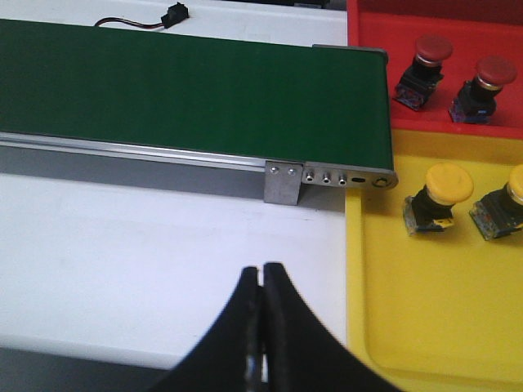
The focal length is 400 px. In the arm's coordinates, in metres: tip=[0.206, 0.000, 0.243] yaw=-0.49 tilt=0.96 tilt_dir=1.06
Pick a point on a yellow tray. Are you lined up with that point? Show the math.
Yellow tray: at (435, 298)
Spot straight below the gripper: below the image
Error right in the image ≈ 0.149 m
Error up in the image ≈ 0.077 m
Image right, in the arm's axes = (cos(yaw), sin(yaw)) = (cos(-0.49), sin(-0.49)) = (0.882, -0.471)
Image up, in the arm's axes = (-sin(yaw), cos(yaw)) = (0.471, 0.882)
Move = error right · image right + error up · image up = 0.149 · (0.882, -0.471) + 0.077 · (0.471, 0.882) = (0.168, -0.002) m
Goal = tip + move = (0.206, 0.000) + (0.168, -0.002) = (0.374, -0.002) m
Distance to move = √(0.168² + (-0.002)²) = 0.168 m
Lined up (within 0.02 m)? 0.168 ≥ 0.02, so no
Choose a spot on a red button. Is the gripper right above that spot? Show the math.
Red button: at (496, 69)
Spot straight below the gripper: below the image
Error right in the image ≈ 0.230 m
Error up in the image ≈ 0.274 m
Image right, in the arm's axes = (cos(yaw), sin(yaw)) = (cos(-0.49), sin(-0.49)) = (0.882, -0.471)
Image up, in the arm's axes = (-sin(yaw), cos(yaw)) = (0.471, 0.882)
Move = error right · image right + error up · image up = 0.230 · (0.882, -0.471) + 0.274 · (0.471, 0.882) = (0.332, 0.133) m
Goal = tip + move = (0.206, 0.000) + (0.332, 0.133) = (0.538, 0.133) m
Distance to move = √(0.332² + 0.133²) = 0.358 m
Lined up (within 0.02 m)? 0.358 ≥ 0.02, so no
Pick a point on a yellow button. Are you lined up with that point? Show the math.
Yellow button: at (449, 183)
Spot straight below the gripper: below the image
Error right in the image ≈ 0.151 m
Error up in the image ≈ 0.144 m
Image right, in the arm's axes = (cos(yaw), sin(yaw)) = (cos(-0.49), sin(-0.49)) = (0.882, -0.471)
Image up, in the arm's axes = (-sin(yaw), cos(yaw)) = (0.471, 0.882)
Move = error right · image right + error up · image up = 0.151 · (0.882, -0.471) + 0.144 · (0.471, 0.882) = (0.201, 0.056) m
Goal = tip + move = (0.206, 0.000) + (0.201, 0.056) = (0.407, 0.056) m
Distance to move = √(0.201² + 0.056²) = 0.209 m
Lined up (within 0.02 m)? 0.209 ≥ 0.02, so no
